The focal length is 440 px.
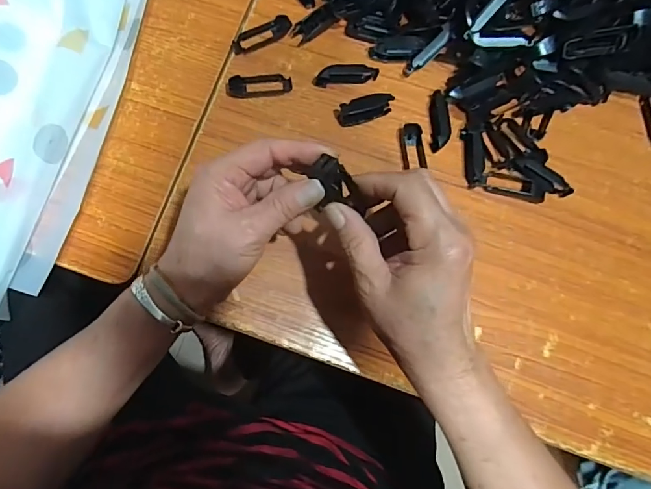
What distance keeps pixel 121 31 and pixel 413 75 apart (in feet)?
0.901

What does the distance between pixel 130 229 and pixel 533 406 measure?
35.4 centimetres

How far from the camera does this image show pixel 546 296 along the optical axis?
398 millimetres

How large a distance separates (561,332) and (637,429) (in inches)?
3.38

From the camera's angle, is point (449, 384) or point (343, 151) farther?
point (343, 151)

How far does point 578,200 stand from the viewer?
1.384ft

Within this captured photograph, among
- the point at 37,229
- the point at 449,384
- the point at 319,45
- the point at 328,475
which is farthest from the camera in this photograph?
the point at 319,45

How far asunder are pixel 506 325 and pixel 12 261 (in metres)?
0.402

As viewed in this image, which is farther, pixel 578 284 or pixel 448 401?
pixel 578 284

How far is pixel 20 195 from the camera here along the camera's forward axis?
0.310 meters

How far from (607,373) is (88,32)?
1.689 feet

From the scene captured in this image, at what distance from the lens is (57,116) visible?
13.17 inches

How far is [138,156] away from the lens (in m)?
0.361

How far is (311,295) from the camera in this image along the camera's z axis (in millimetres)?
363

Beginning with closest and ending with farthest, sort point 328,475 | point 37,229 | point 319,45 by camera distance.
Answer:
point 37,229 → point 328,475 → point 319,45

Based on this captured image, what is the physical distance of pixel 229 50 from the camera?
1.291 feet

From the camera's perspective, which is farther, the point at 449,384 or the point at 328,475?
the point at 328,475

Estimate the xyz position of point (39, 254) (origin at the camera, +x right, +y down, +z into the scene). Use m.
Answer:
(-0.241, 0.009, 0.334)

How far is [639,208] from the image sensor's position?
42.9cm

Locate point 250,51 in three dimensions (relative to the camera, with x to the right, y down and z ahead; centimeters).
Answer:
(-7.2, -18.0, 39.6)

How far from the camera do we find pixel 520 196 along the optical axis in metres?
0.409

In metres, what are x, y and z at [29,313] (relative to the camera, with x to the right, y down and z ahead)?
(-0.309, 0.073, 0.414)

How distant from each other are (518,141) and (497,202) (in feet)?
0.194
